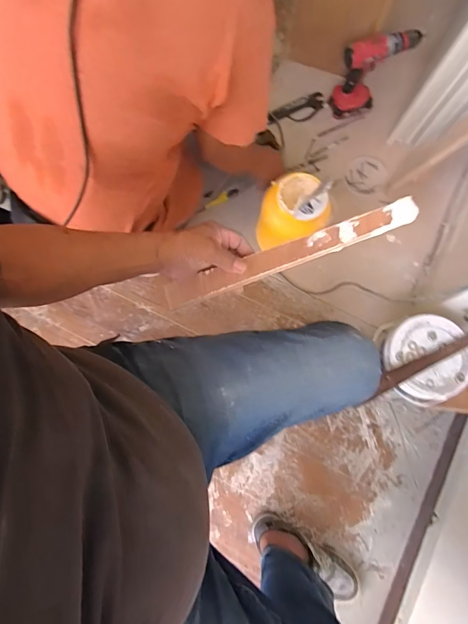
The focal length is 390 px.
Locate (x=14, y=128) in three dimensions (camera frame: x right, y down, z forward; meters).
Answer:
(-0.337, -0.281, 0.602)

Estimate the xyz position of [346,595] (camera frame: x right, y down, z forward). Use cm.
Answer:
(24.6, 62.2, 86.0)

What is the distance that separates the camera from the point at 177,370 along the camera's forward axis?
519mm

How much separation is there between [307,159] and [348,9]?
0.370m

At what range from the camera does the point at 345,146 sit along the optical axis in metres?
1.129

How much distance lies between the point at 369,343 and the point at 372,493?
0.570 metres

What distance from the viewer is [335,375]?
51.5cm

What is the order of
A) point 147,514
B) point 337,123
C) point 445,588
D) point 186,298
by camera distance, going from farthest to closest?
point 337,123 > point 445,588 > point 186,298 > point 147,514

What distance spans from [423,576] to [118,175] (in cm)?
98.9

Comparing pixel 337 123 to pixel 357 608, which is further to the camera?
pixel 337 123

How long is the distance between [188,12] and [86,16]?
11.7 cm

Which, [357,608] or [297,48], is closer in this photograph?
[357,608]

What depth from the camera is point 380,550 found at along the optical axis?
35.95 inches

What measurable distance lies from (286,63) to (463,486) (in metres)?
1.228

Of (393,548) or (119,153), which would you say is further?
(393,548)

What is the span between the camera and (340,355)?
52.1 cm

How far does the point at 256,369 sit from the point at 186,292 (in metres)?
0.158

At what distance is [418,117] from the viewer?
1.030m

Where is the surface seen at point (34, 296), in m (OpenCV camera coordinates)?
(-0.248, -0.020, 0.488)

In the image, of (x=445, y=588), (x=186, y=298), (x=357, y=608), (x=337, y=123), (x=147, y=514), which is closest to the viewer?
(x=147, y=514)

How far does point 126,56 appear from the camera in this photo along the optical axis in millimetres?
478

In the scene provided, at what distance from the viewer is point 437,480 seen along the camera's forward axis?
92.4 cm

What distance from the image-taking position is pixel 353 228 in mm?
528
